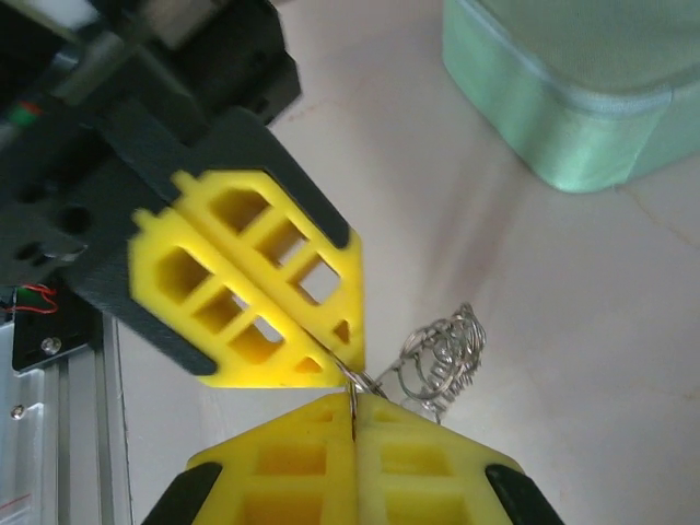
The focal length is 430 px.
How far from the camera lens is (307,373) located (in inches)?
4.17

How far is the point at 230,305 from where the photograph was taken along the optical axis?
104mm

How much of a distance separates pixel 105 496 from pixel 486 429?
0.25 m

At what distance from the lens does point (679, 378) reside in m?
0.26

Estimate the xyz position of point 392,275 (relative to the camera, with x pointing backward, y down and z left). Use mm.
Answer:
(-325, 10, -33)

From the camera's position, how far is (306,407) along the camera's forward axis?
8.3 centimetres

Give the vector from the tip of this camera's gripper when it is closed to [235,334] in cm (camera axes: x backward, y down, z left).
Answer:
(-0.5, -1.7, 2.7)

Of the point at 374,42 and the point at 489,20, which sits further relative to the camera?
the point at 374,42

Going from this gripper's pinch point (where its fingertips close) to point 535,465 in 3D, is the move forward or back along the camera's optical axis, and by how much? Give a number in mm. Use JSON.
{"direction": "forward", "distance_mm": 157}

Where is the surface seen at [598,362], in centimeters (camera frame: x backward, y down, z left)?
(-27.2, 6.4, -16.0)

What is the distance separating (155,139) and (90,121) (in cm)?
1.3

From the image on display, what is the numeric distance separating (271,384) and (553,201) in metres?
0.30

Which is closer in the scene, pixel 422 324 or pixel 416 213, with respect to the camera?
pixel 422 324

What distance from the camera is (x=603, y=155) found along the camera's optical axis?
294 mm

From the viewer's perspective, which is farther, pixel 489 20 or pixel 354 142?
pixel 354 142

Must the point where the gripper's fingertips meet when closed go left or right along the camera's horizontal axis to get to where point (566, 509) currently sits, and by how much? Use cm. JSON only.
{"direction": "right", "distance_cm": 12.1}

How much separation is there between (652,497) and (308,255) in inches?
10.15

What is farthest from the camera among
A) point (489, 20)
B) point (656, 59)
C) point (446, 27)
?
point (446, 27)

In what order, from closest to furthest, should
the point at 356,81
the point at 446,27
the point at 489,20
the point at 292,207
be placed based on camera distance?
the point at 292,207, the point at 489,20, the point at 446,27, the point at 356,81

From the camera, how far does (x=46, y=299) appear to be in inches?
13.66

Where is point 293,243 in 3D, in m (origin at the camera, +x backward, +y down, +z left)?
(-0.107, -0.005, 0.013)

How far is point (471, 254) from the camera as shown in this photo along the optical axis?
323 millimetres

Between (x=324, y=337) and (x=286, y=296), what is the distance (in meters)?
0.01

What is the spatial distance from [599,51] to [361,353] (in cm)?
28.6

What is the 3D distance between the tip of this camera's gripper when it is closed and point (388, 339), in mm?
210

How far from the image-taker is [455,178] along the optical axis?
35.8 centimetres

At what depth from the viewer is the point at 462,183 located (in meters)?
0.35
